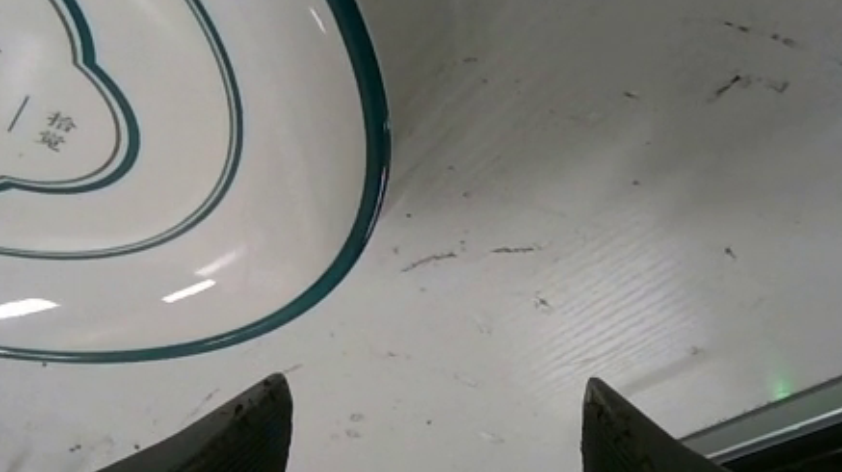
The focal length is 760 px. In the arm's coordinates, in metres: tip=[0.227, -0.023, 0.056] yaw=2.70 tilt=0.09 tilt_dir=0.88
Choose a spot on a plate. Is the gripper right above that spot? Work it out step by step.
Plate: at (122, 126)
Where the gripper would land: (446, 202)
Error right in the image ≈ -0.065 m
Error up in the image ≈ 0.029 m
Image right, in the arm's axes = (cos(yaw), sin(yaw)) = (cos(2.70), sin(2.70)) = (-0.904, 0.427)
Image up, in the arm's axes = (-sin(yaw), cos(yaw)) = (-0.427, -0.904)
Move = error right × image right + error up × image up = -0.065 × (-0.904, 0.427) + 0.029 × (-0.427, -0.904) = (0.046, -0.054) m
Goal = tip + move = (0.227, -0.023) + (0.046, -0.054) = (0.273, -0.077) m
Distance to move = √(0.046² + (-0.054)²) = 0.071 m
Lined up (within 0.02 m)? 0.071 ≥ 0.02, so no
